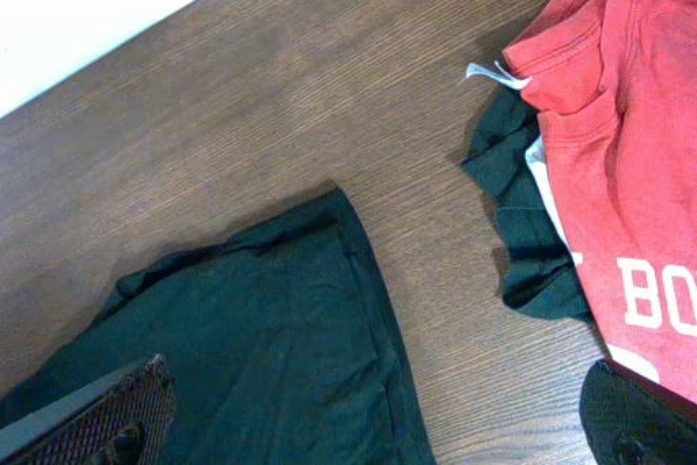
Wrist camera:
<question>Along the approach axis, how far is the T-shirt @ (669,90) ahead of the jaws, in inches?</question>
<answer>Around 8.1 inches forward.</answer>
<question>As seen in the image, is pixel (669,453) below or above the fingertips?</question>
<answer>In the image, pixel (669,453) is below the fingertips.</answer>
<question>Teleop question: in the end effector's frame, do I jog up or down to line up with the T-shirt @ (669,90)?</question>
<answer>In gripper coordinates, pointing straight at the T-shirt @ (669,90) requires the gripper to move up.</answer>
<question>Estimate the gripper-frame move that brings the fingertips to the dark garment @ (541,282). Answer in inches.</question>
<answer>Shift 4.2 inches right, 3.4 inches down and 7.0 inches forward.</answer>
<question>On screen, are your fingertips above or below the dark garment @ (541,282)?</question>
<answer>In the picture, the fingertips are below the dark garment @ (541,282).</answer>
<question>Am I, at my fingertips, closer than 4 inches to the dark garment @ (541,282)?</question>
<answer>No</answer>
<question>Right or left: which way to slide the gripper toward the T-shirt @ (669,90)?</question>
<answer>Pretty sure it's right.</answer>
